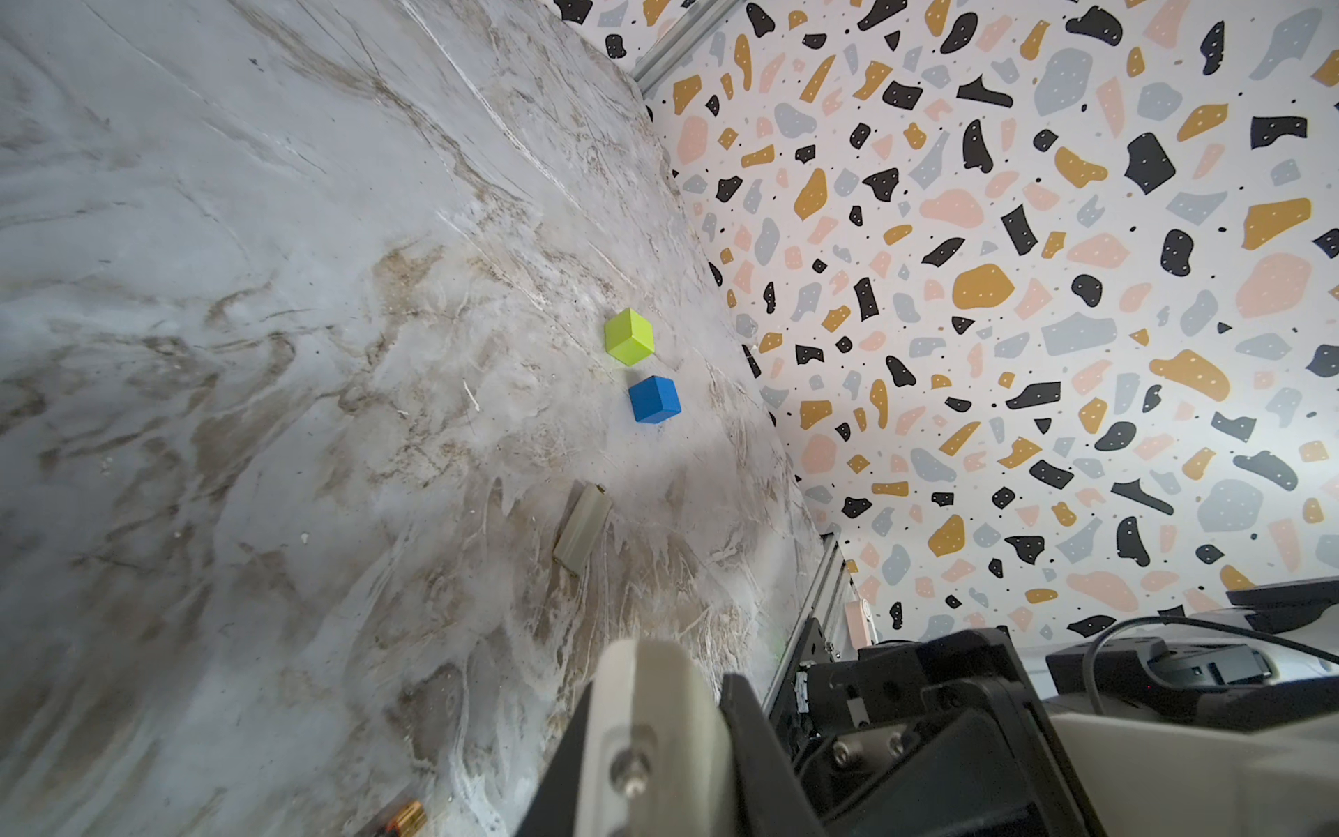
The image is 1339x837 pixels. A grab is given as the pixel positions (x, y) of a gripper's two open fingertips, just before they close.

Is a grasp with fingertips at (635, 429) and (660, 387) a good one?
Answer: Yes

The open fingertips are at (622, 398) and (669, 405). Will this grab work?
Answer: Yes

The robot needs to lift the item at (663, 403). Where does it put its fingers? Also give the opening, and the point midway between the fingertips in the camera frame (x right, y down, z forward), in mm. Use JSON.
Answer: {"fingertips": [[644, 371], [651, 441]], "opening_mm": 66, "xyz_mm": [-12, -28, 412]}

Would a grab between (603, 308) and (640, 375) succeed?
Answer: Yes

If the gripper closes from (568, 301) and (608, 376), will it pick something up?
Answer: No

